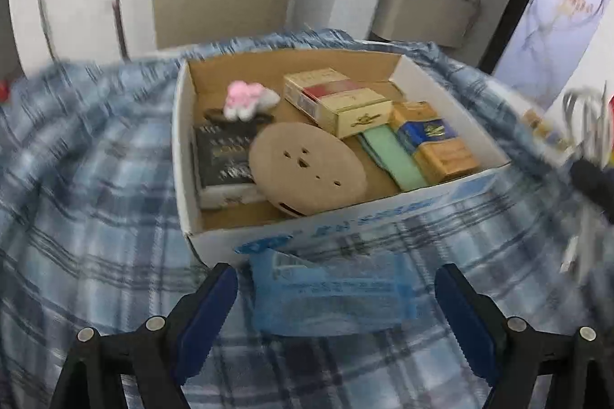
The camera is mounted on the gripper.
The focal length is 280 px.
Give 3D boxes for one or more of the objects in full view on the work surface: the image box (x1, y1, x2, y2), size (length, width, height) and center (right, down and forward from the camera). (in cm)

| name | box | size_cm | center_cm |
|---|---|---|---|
| blue plastic packet | [250, 250, 417, 337] | [9.6, 4.0, 3.0] | [2.0, 4.8, 13.9] |
| white cardboard box | [172, 52, 509, 266] | [24.9, 19.4, 4.3] | [2.6, -6.8, 21.4] |

